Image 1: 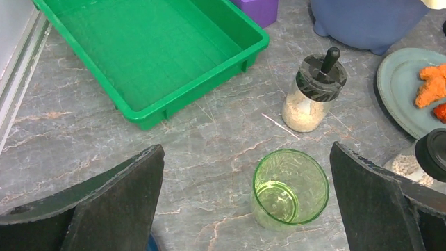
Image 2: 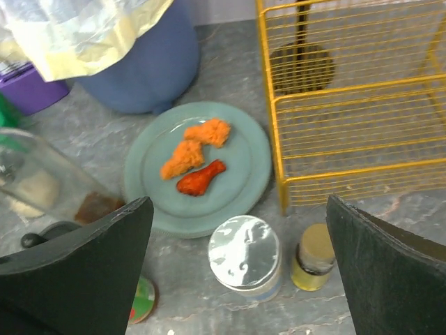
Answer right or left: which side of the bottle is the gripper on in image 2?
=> right
